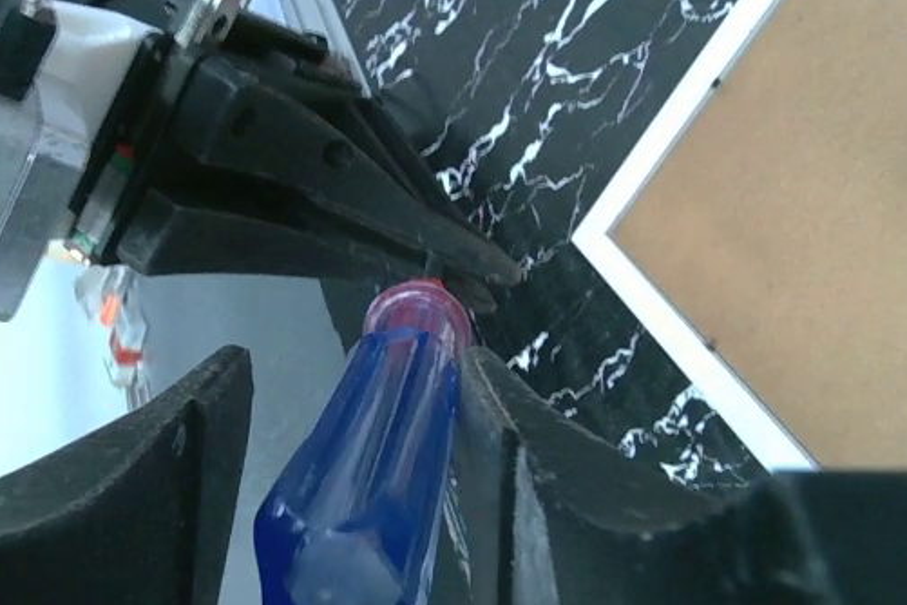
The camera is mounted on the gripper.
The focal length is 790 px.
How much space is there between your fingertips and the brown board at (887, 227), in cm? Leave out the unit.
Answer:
23.1
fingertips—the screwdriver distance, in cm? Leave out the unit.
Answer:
5.1
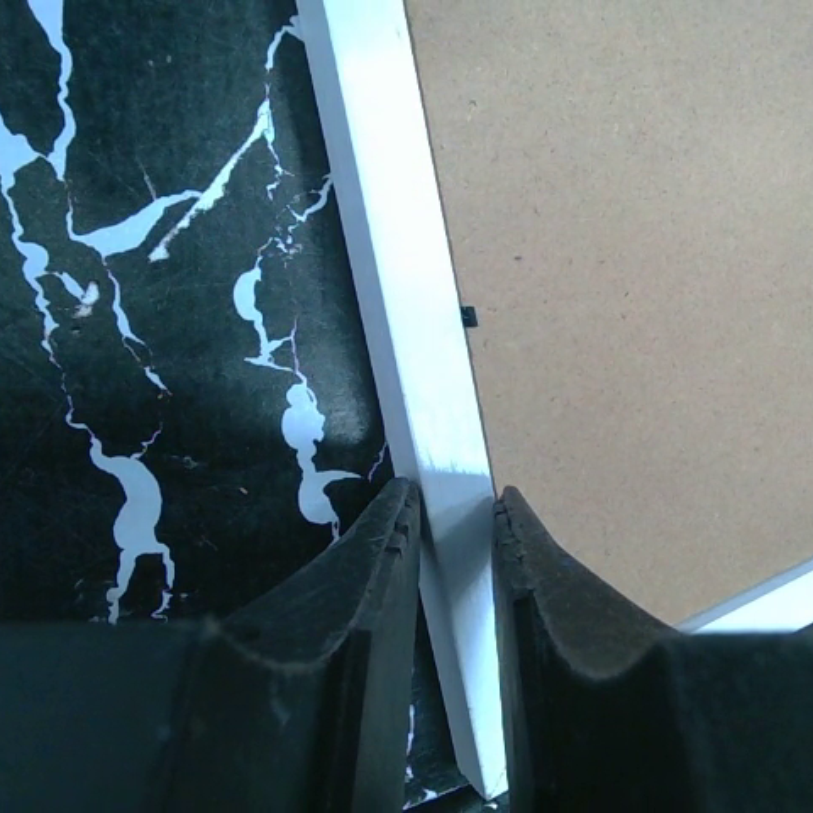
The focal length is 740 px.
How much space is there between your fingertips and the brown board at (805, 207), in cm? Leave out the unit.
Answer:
12.3
